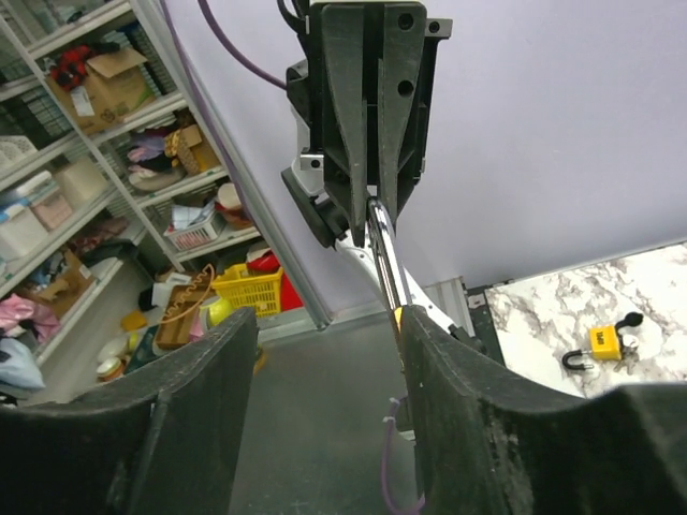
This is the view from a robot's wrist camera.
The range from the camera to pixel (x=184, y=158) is 83.7 inches.
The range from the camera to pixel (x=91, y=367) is 91.5 inches.
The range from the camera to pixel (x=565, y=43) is 23.4 inches.
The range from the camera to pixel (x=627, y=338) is 23.8 inches.
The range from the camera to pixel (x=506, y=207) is 29.6 inches.
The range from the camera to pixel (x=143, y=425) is 2.5 inches.
